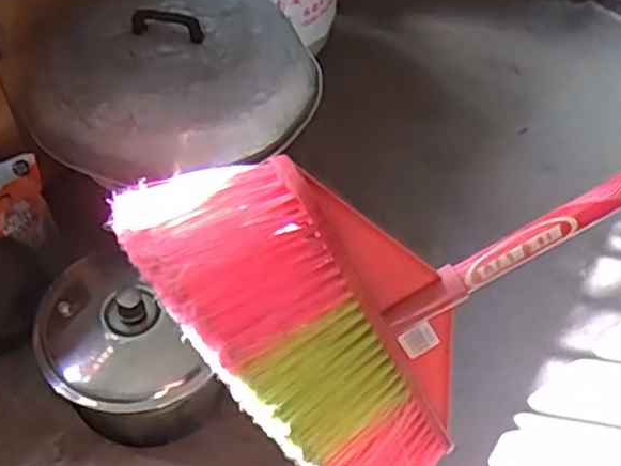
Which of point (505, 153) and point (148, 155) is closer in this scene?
point (148, 155)

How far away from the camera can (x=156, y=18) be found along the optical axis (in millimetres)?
1047

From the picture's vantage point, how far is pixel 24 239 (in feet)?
3.797

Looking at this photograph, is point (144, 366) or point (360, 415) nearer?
point (360, 415)

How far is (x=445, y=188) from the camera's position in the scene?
4.635 ft

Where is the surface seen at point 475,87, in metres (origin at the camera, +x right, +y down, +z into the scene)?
(0.342, -0.303, 1.562)

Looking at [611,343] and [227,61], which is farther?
[611,343]

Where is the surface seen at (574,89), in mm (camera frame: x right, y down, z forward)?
(549, -299, 1570)

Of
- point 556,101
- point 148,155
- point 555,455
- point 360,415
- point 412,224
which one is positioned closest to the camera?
point 360,415

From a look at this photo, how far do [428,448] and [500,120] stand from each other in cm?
105.6

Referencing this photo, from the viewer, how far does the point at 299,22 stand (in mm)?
1328

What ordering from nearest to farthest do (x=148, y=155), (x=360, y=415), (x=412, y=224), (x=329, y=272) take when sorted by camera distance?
(x=329, y=272) → (x=360, y=415) → (x=148, y=155) → (x=412, y=224)

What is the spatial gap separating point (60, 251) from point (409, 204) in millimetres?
632

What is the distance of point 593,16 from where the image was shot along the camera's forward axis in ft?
5.511

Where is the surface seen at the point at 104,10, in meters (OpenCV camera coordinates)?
(-0.301, -0.325, 1.074)

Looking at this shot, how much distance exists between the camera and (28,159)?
1.116 meters

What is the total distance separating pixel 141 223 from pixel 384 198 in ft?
3.359

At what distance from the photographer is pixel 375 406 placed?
523 millimetres

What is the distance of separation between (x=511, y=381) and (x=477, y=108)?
2.082 ft

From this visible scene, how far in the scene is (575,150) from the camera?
4.740 ft

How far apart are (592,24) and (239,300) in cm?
149.8

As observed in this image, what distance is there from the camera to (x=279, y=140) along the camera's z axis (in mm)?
1024

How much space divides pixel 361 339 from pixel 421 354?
0.074 m
